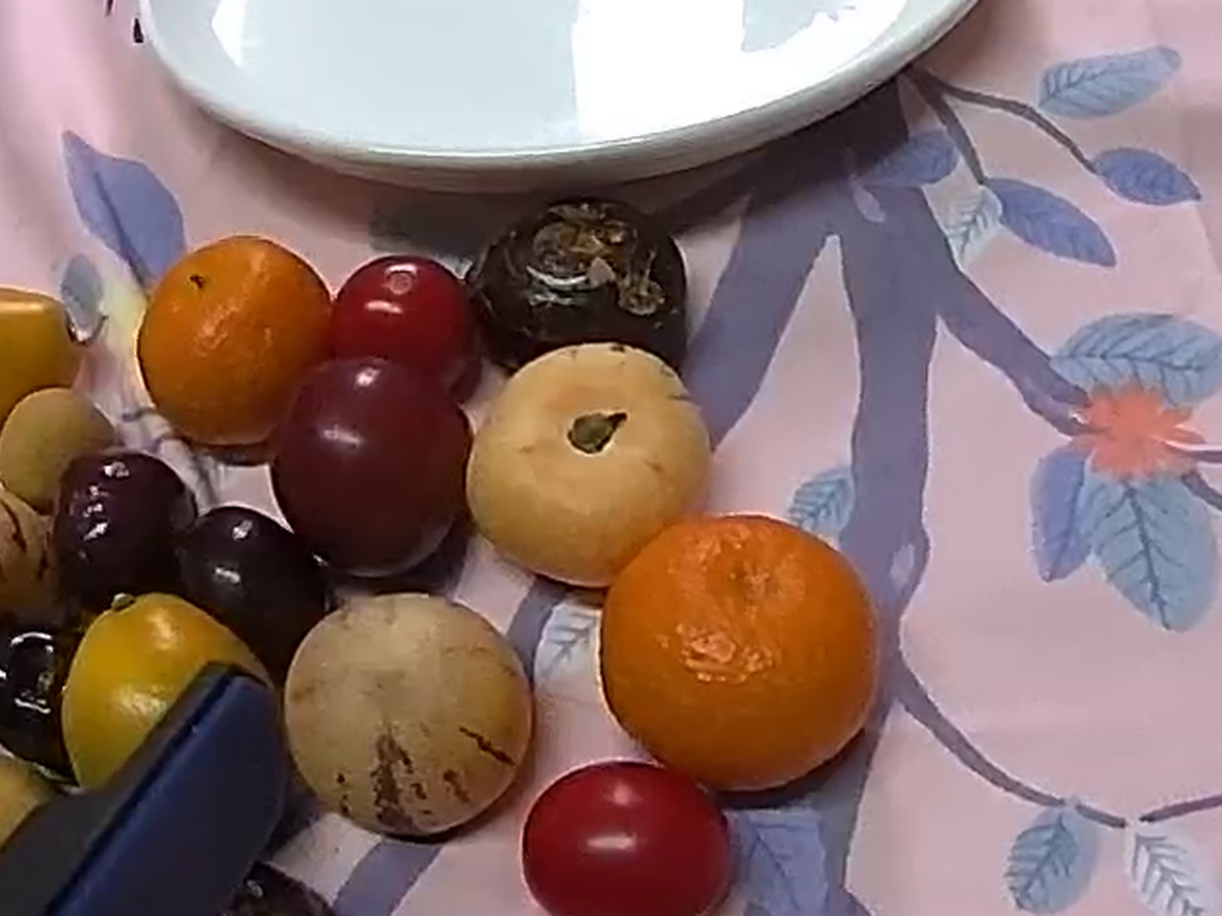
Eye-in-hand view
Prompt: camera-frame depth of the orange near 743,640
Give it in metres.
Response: That's 0.180 metres.

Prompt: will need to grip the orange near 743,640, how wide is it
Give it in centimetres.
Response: About 4.4 centimetres.

